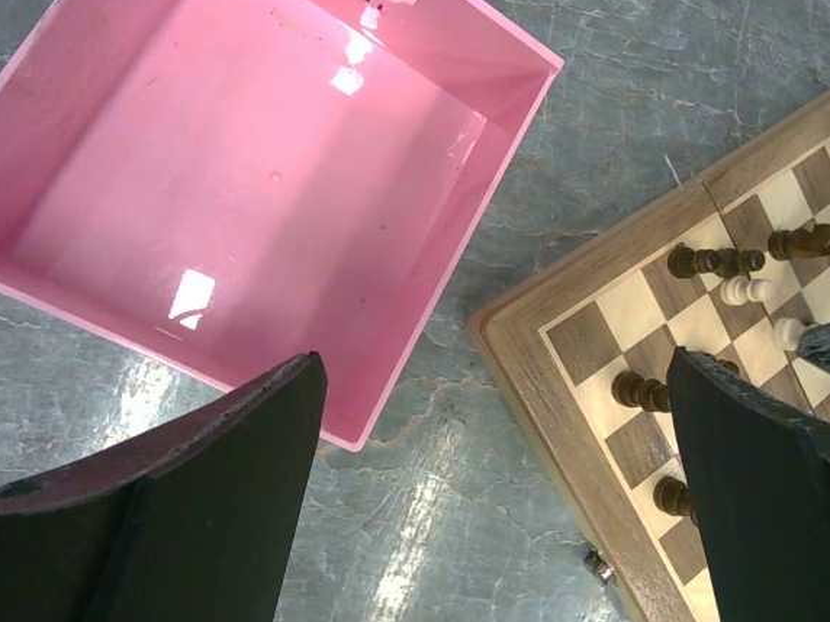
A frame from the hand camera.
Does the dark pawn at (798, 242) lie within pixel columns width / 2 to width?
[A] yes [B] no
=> [A]
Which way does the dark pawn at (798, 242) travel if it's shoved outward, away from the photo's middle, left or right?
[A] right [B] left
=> [A]
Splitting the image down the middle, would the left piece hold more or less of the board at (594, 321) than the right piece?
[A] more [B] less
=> [B]
